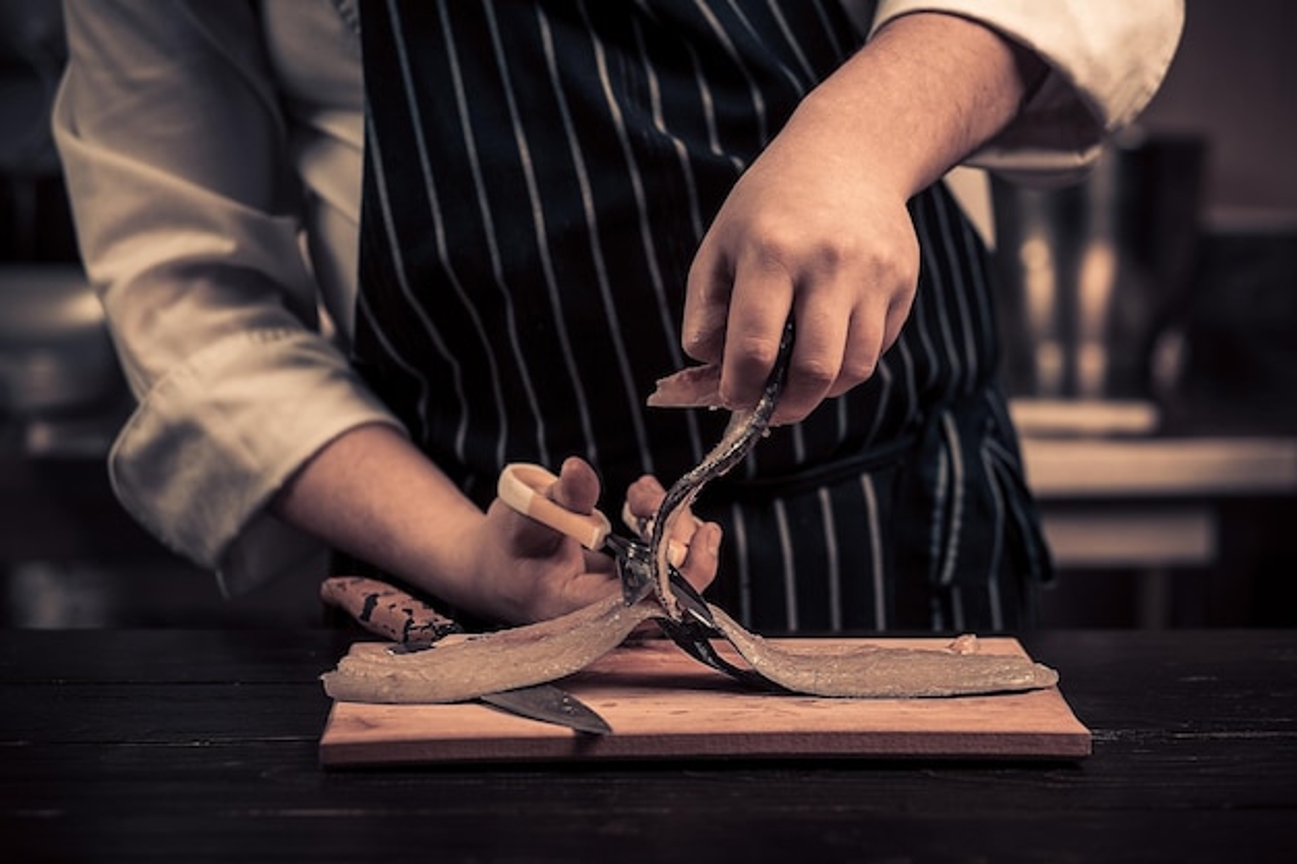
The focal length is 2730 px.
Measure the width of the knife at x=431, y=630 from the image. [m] 0.03
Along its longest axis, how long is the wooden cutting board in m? 0.35
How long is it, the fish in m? 0.37
